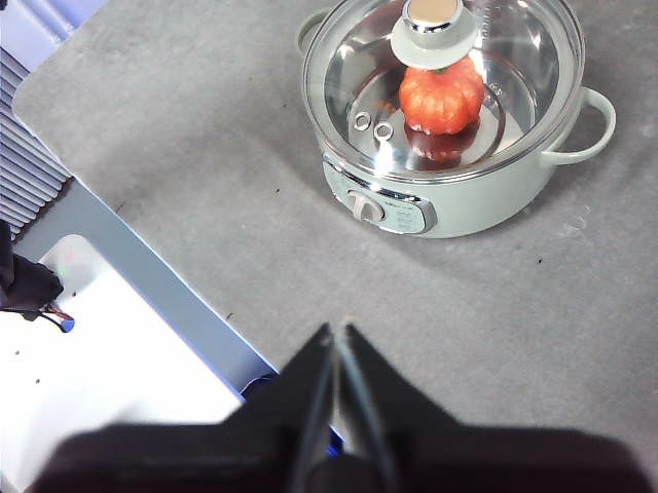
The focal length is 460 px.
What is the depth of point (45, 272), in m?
0.553
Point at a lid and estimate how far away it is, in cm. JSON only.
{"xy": [524, 46], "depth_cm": 44.3}
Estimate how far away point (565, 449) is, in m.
0.055
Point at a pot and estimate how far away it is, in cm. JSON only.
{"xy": [424, 185], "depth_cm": 37.3}
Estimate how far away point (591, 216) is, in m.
0.466
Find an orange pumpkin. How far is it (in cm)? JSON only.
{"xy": [442, 100], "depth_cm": 43.5}
